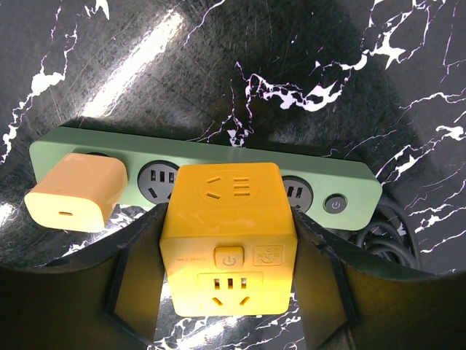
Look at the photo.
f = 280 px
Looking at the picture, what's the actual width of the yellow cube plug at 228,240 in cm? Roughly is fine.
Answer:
6 cm
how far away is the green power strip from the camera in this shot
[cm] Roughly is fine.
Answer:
20 cm
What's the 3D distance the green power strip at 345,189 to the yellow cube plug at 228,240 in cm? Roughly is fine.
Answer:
12 cm
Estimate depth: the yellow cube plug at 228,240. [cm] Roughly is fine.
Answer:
12 cm
